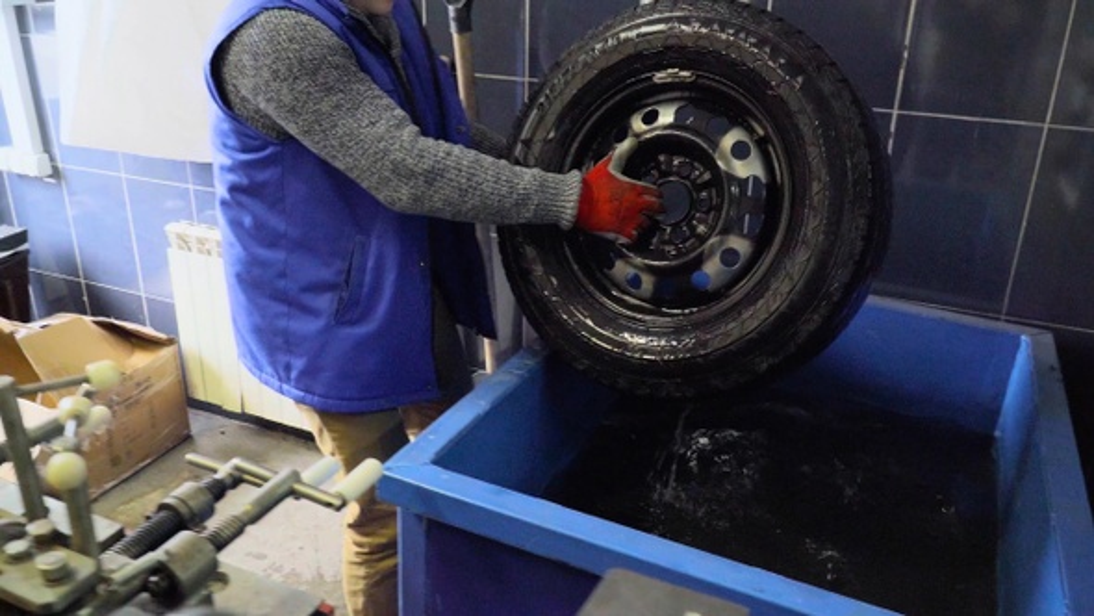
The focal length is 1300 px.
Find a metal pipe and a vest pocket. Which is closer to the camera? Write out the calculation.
Metal pipe: pixel (264, 477), depth ≈ 147.1 cm
Vest pocket: pixel (353, 282), depth ≈ 221.9 cm
Compare the depths: 147.1 < 221.9
Closer: metal pipe
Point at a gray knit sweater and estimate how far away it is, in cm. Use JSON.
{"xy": [375, 128], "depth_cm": 204.2}
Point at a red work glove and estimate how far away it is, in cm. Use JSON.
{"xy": [614, 203], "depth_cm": 215.9}
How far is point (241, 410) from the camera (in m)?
3.602
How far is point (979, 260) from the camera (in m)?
2.529
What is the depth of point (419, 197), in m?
2.071
